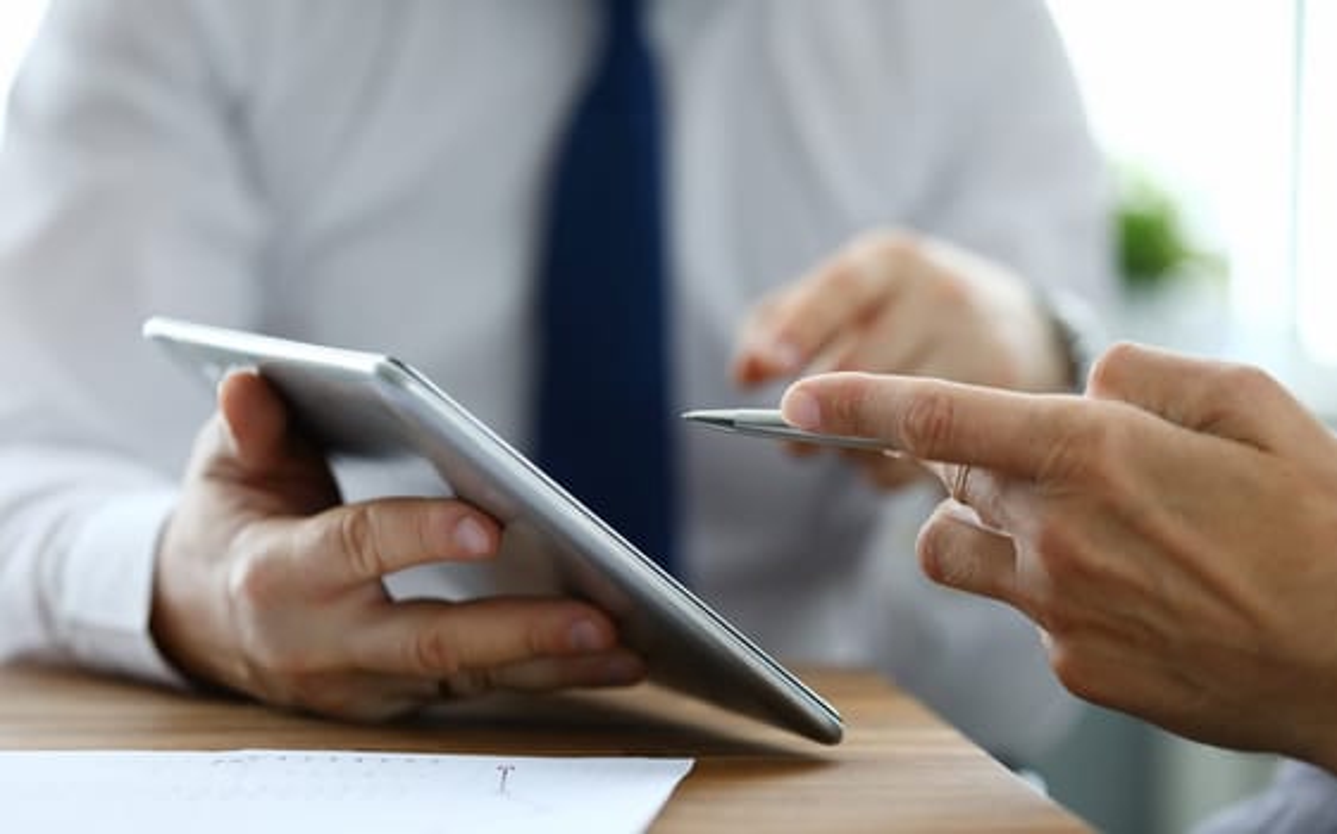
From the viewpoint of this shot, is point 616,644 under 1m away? yes
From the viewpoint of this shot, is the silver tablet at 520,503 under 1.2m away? yes
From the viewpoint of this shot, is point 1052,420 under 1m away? yes
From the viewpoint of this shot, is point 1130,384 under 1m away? yes
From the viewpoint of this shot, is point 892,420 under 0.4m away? no
